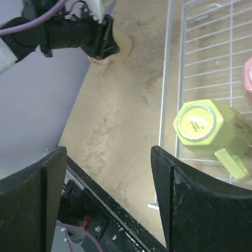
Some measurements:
- gripper tip distance to the lime green cup near (206, 126): 0.152 m
